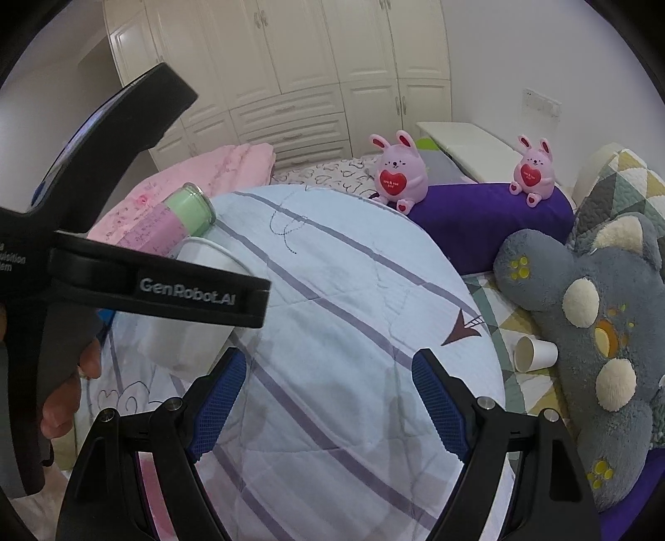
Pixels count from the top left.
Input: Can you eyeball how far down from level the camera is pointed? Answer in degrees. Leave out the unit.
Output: 45
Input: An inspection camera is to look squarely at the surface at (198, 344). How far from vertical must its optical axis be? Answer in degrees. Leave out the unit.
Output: 82
